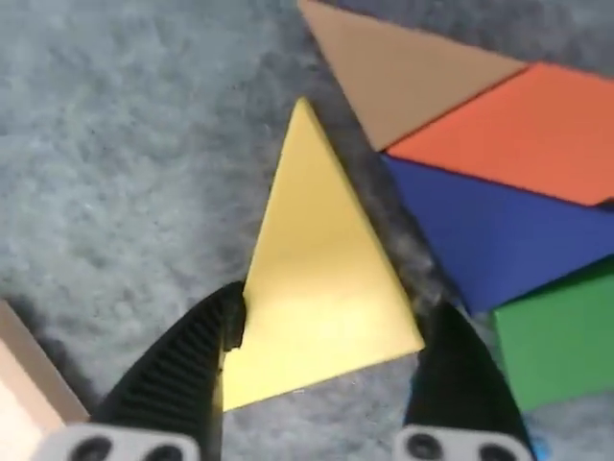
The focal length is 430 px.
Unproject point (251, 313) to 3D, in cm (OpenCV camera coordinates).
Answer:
(-1.7, 2.2, 11.5)

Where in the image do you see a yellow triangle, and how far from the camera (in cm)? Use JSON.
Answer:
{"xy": [317, 287], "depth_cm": 11.0}

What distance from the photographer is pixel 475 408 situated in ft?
0.267

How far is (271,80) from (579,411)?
0.414 ft

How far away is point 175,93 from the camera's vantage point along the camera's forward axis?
0.327 ft

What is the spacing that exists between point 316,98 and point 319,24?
0.053 feet

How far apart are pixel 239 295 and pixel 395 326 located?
0.134 ft

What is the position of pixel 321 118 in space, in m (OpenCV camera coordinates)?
(0.001, -0.026, 0.099)

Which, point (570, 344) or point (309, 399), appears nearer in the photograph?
point (570, 344)

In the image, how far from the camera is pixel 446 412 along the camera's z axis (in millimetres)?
81

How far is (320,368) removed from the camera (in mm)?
118

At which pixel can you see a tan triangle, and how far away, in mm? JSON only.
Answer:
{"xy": [403, 62], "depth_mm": 87}

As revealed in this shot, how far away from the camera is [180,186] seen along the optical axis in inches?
4.29

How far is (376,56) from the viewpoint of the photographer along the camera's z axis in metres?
0.087

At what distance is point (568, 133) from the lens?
0.291 ft

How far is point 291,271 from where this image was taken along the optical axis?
0.358 feet

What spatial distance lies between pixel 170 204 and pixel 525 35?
3.54 inches

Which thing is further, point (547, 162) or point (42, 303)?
point (42, 303)
